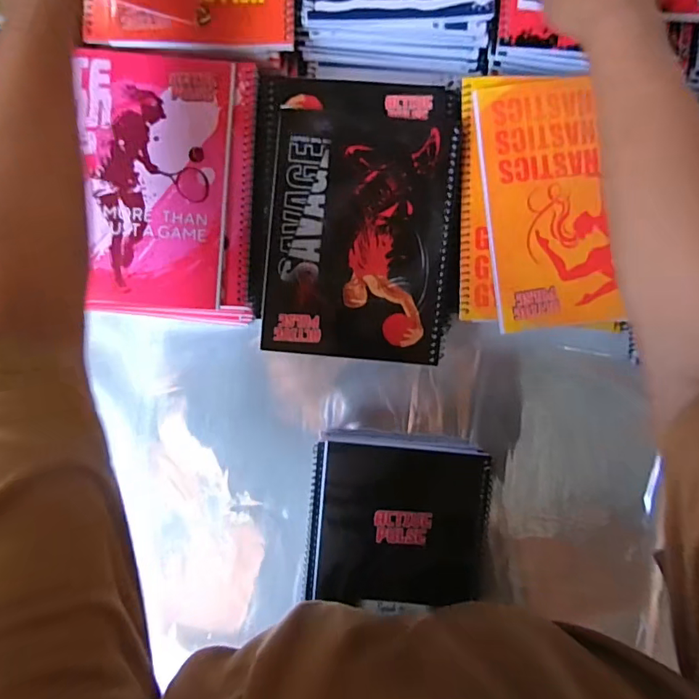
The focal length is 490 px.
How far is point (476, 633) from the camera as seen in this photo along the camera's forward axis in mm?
297

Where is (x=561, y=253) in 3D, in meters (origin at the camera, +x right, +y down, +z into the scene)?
(0.173, -0.078, 0.398)

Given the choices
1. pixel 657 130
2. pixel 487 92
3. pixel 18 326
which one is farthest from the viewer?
pixel 487 92

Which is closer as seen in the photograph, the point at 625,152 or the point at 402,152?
the point at 625,152

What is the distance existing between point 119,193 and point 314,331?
19.2 cm

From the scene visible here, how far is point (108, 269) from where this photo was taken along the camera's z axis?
0.394 metres

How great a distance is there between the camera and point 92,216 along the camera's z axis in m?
0.389

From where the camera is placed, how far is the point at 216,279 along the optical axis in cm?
39.7

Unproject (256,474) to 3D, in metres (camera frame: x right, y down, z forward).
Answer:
(-0.090, 0.122, 0.475)

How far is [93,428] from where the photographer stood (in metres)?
0.252

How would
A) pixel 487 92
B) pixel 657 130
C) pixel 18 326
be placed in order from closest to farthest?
1. pixel 18 326
2. pixel 657 130
3. pixel 487 92

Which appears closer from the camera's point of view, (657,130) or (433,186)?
(657,130)

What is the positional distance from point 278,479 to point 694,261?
1.223 ft

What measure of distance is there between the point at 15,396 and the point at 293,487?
0.949ft

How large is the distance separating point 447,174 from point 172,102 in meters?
0.228

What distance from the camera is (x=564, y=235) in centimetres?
39.6

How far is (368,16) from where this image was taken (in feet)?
1.278

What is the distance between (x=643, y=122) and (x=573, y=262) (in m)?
0.136

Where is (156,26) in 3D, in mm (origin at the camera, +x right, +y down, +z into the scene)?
(-153, -258, 389)

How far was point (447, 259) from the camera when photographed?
0.399m

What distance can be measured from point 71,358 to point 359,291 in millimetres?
212

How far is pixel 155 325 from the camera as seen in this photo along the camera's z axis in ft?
1.470

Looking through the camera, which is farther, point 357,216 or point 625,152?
point 357,216
